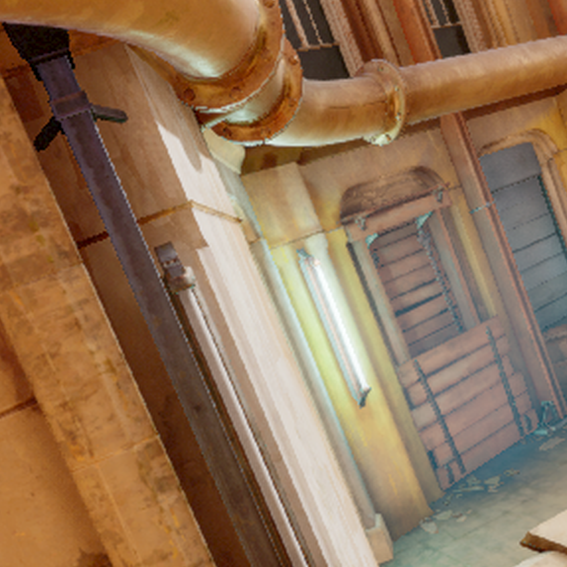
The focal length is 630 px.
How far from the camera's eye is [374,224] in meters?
7.02

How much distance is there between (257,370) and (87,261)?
0.87 m

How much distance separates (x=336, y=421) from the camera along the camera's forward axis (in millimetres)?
5943

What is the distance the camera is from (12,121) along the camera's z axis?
95.5 inches

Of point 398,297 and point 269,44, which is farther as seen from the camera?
point 398,297

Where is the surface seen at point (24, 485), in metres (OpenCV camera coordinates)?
(-1.00, 0.78, 2.34)

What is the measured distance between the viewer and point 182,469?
271 centimetres

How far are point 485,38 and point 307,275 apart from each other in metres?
5.03

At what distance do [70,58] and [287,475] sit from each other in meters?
1.91

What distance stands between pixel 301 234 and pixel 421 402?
228cm

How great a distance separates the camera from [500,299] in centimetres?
782

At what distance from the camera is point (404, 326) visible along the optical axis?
722 centimetres

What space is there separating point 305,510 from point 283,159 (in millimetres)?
4225

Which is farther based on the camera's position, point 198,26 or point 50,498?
point 198,26

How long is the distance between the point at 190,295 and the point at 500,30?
8.06 m

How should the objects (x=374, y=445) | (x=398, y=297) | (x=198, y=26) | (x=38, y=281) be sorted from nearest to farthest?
(x=38, y=281), (x=198, y=26), (x=374, y=445), (x=398, y=297)

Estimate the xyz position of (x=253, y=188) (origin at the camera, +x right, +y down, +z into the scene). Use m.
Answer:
(-0.28, -0.85, 6.20)

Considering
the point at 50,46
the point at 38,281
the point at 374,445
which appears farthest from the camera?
the point at 374,445

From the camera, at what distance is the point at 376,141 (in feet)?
21.1

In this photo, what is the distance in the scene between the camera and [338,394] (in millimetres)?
6117

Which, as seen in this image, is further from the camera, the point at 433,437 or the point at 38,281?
the point at 433,437

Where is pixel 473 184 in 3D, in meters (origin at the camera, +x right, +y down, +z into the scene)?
(2.24, -1.11, 7.74)

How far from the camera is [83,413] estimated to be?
232 centimetres
